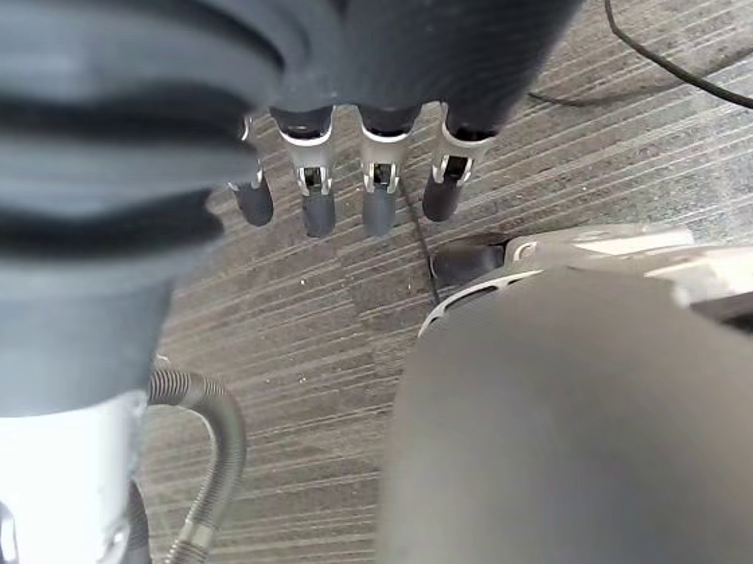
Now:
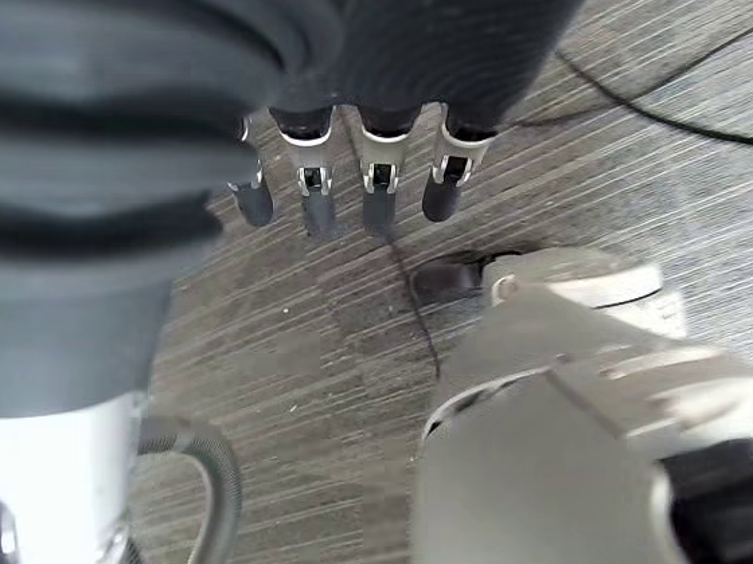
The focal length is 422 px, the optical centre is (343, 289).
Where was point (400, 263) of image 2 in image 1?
[422, 242]
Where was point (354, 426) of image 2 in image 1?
[360, 403]
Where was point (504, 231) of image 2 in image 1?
[535, 215]
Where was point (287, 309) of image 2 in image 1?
[303, 281]
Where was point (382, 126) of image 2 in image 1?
on the gripper
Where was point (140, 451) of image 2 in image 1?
[148, 402]
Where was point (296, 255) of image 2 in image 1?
hidden
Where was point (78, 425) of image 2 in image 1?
on the gripper
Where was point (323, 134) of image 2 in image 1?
on the gripper
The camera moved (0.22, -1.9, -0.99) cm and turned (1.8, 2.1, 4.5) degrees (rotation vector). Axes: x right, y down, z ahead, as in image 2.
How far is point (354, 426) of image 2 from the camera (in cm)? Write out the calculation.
In image 1: (360, 403)
Lens distortion: small
Without the rotation = (360, 403) rotated by (-1.8, -2.1, -4.5) degrees = (354, 416)
Parallax in y = 416 - 426 = -10 px
Pixels from centre = 416 - 289 = 127 px
Depth = (focal length * move down - pixels from centre * move ahead) / parallax = (422 * (-1.9) - 127 * (-0.99)) / (-10) = (-801.8 - (-125.73)) / (-10) = -676.07 / (-10) = 67.6 cm
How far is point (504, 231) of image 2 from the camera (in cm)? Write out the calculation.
In image 1: (535, 215)
Lens distortion: small
Without the rotation = (535, 215) rotated by (-1.8, -2.1, -4.5) degrees = (510, 216)
Parallax in y = 216 - 231 = -15 px
Pixels from centre = 216 - 289 = -73 px
Depth = (focal length * move down - pixels from centre * move ahead) / parallax = (422 * (-1.9) - (-73) * (-0.99)) / (-15) = (-801.8 - 72.27) / (-15) = -874.07 / (-15) = 58.3 cm
